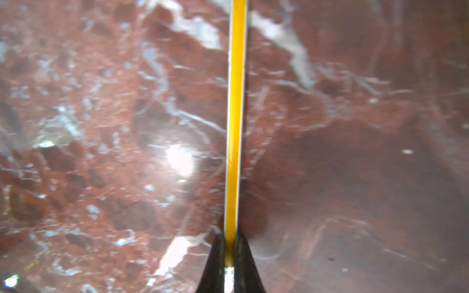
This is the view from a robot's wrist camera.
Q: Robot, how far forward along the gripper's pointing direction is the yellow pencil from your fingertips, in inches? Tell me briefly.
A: Something like 0.8 inches.
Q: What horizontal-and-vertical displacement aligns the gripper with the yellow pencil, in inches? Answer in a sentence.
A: Shift it 0.1 inches to the right and 4.0 inches up.
